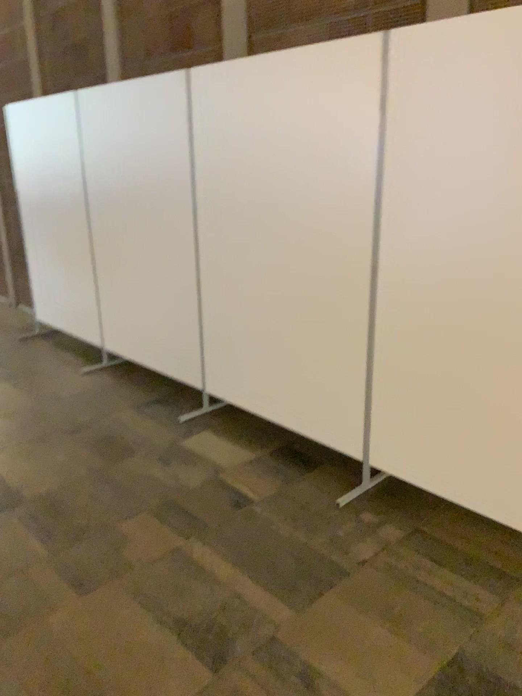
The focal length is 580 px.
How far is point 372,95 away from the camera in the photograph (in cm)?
224

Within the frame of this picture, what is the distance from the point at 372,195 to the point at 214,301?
1.22m

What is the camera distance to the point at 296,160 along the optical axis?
2.59 meters

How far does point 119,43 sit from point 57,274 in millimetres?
1820

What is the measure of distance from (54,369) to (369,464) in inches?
106

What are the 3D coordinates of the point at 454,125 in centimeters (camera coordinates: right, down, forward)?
(67, -77, 203)

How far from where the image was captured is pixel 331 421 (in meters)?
2.81

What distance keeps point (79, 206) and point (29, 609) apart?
2919 mm

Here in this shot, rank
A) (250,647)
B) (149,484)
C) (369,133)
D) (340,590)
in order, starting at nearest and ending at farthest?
1. (250,647)
2. (340,590)
3. (369,133)
4. (149,484)

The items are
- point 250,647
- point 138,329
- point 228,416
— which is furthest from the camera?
point 138,329

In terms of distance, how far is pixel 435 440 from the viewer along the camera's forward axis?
2.38 m

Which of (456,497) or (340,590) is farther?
(456,497)

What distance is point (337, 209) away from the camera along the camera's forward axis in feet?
8.17

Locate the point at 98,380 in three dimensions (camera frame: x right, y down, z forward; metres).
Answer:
(-1.17, 0.25, 4.14)

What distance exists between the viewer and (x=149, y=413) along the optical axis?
359 cm

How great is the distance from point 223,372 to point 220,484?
0.75 meters

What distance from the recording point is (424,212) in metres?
2.19

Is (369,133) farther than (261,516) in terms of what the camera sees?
No

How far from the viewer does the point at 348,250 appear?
2498mm

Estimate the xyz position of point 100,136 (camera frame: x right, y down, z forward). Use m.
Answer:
(-1.04, -1.35, 3.74)

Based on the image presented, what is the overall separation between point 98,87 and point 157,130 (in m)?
0.73

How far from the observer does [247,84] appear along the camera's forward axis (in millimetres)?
2711

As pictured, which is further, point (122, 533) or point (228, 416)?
point (228, 416)
